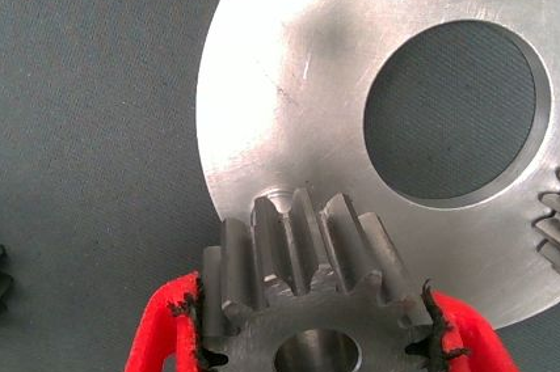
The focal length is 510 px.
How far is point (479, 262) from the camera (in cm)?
15.3
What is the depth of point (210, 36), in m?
0.129
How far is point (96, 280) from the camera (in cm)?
15.5
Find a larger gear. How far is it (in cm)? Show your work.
Pixel: (316, 311)
Edge pixels: (205, 309), (424, 309)
Span in pixels = 424 - 205 = 219 px
True span ~ 3.7 cm
Depth = focal length * true span / span in pixels = 510 * 3.7 / 219 = 8.6 cm
